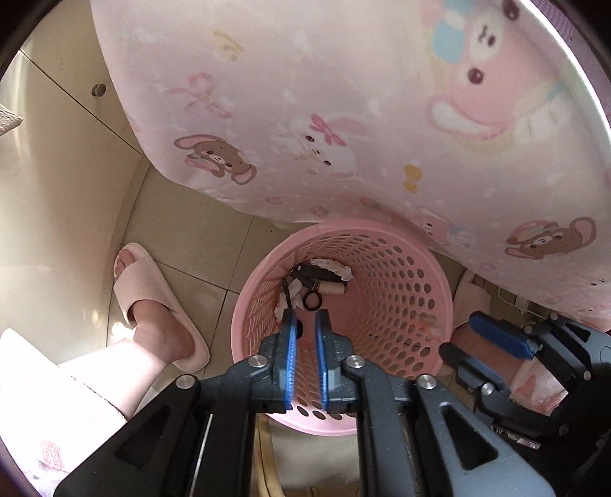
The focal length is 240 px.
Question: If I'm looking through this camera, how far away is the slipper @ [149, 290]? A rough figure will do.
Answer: 0.33 meters

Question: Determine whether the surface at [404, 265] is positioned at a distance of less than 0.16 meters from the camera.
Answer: no

